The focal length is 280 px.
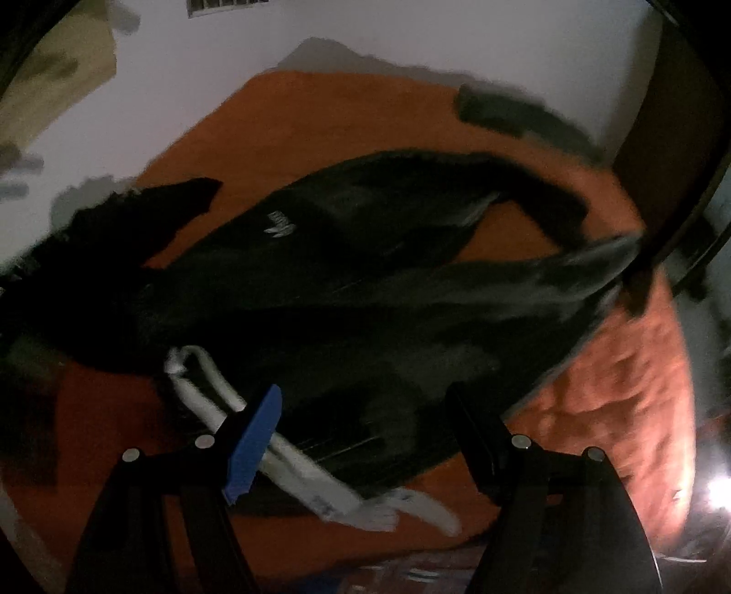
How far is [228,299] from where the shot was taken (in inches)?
12.04

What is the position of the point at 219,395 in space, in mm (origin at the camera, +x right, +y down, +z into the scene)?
(-149, 89, 257)

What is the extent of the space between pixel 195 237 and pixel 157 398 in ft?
0.857

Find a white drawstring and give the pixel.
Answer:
[310, 471]

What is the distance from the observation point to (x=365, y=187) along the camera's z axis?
0.411 meters

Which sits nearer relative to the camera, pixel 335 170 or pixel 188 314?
pixel 188 314

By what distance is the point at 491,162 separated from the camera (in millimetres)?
429

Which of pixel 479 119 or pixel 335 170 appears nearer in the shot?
pixel 335 170

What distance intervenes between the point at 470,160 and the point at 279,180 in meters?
0.346

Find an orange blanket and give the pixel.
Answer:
(631, 374)

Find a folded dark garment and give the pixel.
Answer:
[516,119]

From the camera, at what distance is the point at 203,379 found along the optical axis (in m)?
0.264

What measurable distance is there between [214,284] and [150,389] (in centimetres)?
16.4

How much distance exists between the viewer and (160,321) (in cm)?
28.2

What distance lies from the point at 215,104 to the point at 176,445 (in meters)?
0.971

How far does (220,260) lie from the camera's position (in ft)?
1.047

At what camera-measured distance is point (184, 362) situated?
0.271 metres

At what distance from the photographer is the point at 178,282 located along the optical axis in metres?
0.297

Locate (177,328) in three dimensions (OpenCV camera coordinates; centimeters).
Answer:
(-22.2, 2.3, 28.4)
